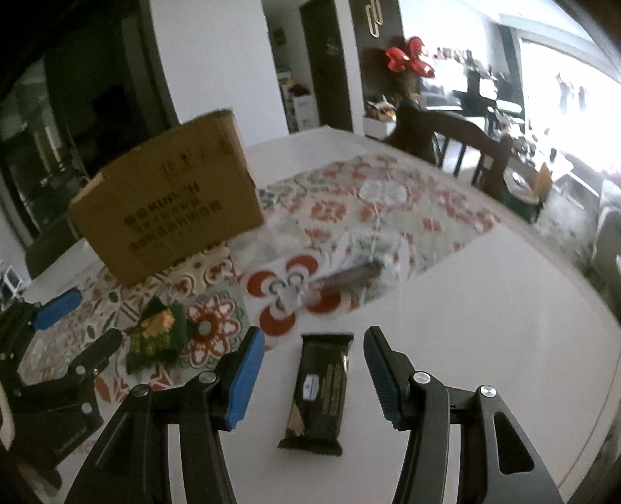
What's the camera depth reading for pixel (399, 257), in metres? Roughly is fine.

0.23

Depth comparison between pixel (141, 203) and pixel (460, 88): which is farther?

pixel (460, 88)

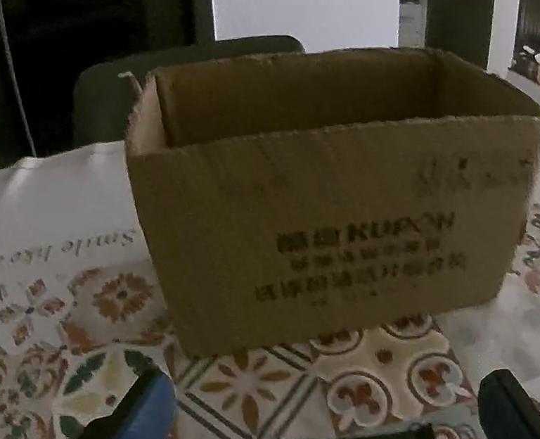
What's the camera depth reading for pixel (444, 5), in metres? Roughly is fine.

2.81

Depth comparison between pixel (517, 14) and pixel (248, 342): which is farther?

pixel (517, 14)

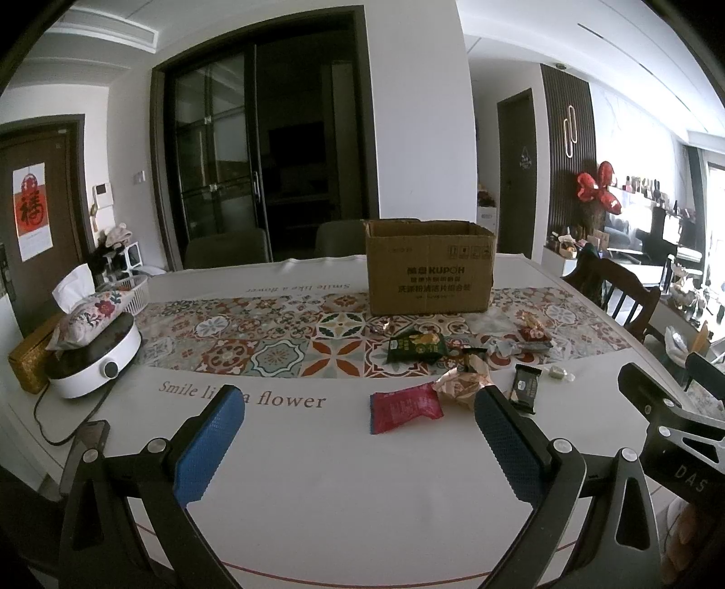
What's the camera depth reading for pixel (456, 389), in metres? Roughly is fine.

0.29

Depth comparison between pixel (558, 206) and pixel (232, 138): which is farther?

pixel (558, 206)

